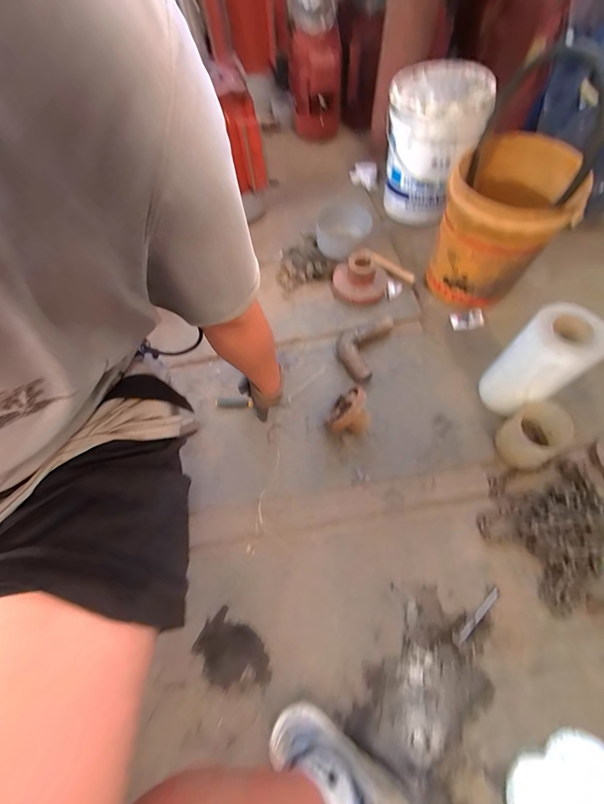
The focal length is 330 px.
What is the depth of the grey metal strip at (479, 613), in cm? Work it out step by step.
Endpoints: (498, 588), (456, 644)
True size ~ 13.7 cm
Size in pixels = sqrt((498 - 456)**2 + (644 - 588)**2) = 70 px
Distance from the camera = focal length * true size / size in pixels = 330 * 13.7 / 70 = 64.6 cm
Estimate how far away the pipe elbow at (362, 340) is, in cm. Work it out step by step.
Endpoints: (387, 316), (357, 384)
True size ~ 20.2 cm
Size in pixels = sqrt((387 - 357)**2 + (384 - 316)**2) = 74 px
Distance from the camera = focal length * true size / size in pixels = 330 * 20.2 / 74 = 90.1 cm
